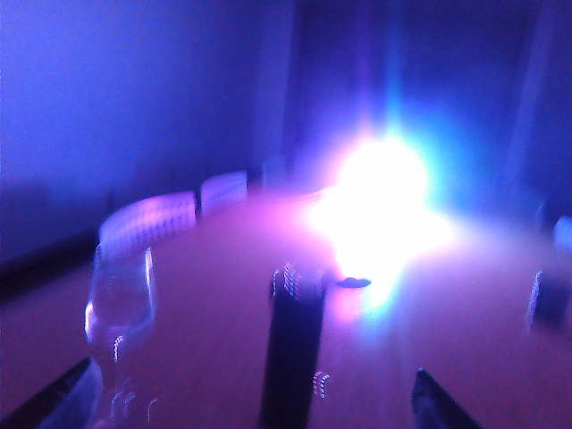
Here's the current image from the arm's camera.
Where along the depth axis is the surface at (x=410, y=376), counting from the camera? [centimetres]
65.2
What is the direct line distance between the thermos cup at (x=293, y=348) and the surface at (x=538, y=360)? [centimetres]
50.9
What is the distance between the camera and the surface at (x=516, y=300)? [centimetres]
96.1
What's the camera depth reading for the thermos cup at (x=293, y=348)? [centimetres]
49.1
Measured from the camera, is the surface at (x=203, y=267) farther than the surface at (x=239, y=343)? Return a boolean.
true
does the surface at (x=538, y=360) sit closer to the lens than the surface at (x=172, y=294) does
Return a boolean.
true
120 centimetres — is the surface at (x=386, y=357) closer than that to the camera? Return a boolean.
true
